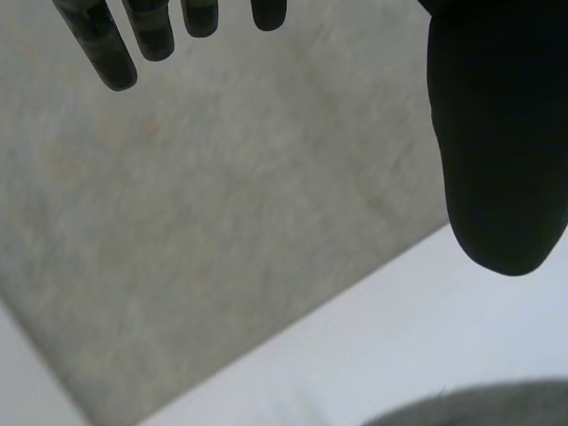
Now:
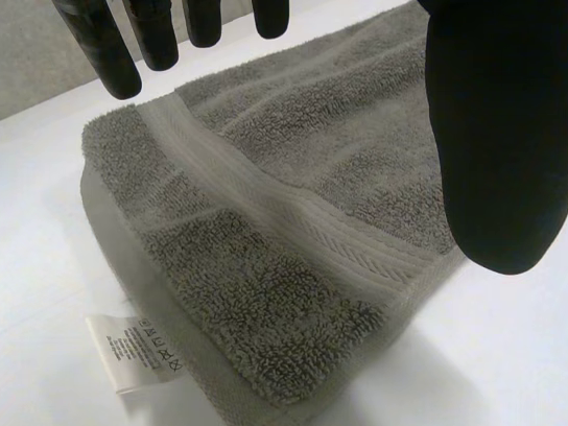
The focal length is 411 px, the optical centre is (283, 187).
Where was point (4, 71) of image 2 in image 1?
[175, 356]
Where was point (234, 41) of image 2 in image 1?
[389, 311]
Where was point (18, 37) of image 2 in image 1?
[188, 324]
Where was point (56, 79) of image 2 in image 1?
[218, 355]
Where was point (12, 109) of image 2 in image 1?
[179, 389]
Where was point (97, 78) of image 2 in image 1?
[254, 349]
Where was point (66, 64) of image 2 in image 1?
[226, 340]
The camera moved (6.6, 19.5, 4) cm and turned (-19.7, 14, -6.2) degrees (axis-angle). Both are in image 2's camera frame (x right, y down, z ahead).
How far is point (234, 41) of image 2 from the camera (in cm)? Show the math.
Same point in image 1: (389, 311)
Lens distortion: small
Without the rotation = (389, 311) rotated by (19.7, -14, 6.2) degrees = (278, 169)
Parallax in y = 169 - 41 = 128 px
Pixels from centre = 169 - 187 = -18 px
Depth = (focal length × move down - pixels from centre × move ahead) / parallax = (411 × 19.5 - (-18) × 4) / 128 = (8014.5 - (-72)) / 128 = 8086.5 / 128 = 63.2 cm
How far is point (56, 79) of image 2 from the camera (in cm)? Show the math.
Same point in image 1: (218, 355)
Lens distortion: small
Without the rotation = (218, 355) rotated by (19.7, -14, 6.2) degrees = (106, 198)
Parallax in y = 198 - 79 = 119 px
Pixels from centre = 198 - 187 = 11 px
Depth = (focal length × move down - pixels from centre × move ahead) / parallax = (411 × 19.5 - 11 × 4) / 119 = (8014.5 - 44) / 119 = 7970.5 / 119 = 67.0 cm
